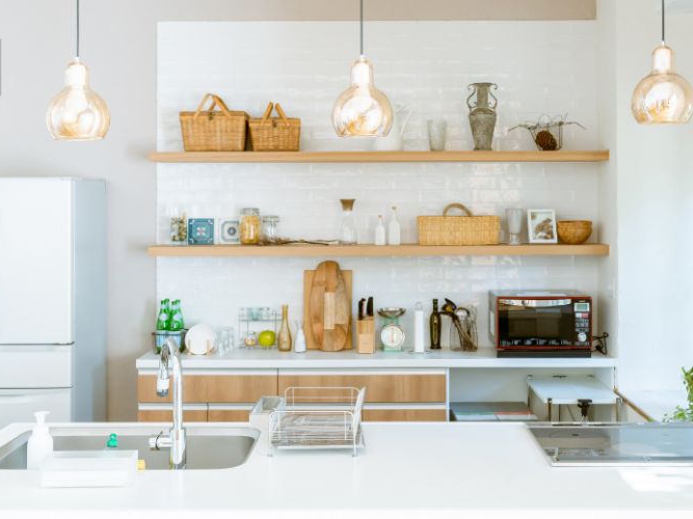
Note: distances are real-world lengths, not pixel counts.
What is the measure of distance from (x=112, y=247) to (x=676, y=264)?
3286 millimetres

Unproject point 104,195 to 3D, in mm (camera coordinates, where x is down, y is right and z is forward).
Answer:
(-383, -1451, 5210)

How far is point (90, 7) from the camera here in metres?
5.22

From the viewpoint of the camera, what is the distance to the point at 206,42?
5229 millimetres

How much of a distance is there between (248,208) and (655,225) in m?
2.34

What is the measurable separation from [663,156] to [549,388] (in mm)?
1448

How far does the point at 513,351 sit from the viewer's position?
4.85 meters

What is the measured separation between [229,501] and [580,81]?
149 inches

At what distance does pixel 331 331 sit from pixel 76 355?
4.77 feet

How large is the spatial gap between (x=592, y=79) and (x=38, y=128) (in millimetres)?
3341

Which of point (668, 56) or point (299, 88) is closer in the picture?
point (668, 56)

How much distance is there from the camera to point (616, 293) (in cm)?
494

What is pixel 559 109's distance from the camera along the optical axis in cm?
526

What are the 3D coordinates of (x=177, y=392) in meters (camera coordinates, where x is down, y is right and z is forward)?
(0.42, -0.54, 2.76)

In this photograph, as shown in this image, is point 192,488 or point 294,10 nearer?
point 192,488

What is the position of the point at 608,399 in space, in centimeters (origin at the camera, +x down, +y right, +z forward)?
(75, 140, 468)

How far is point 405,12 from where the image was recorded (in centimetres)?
525

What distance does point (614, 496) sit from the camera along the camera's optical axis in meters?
2.39

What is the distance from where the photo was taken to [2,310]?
183 inches

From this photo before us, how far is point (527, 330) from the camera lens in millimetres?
4867

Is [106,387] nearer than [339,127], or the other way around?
[339,127]
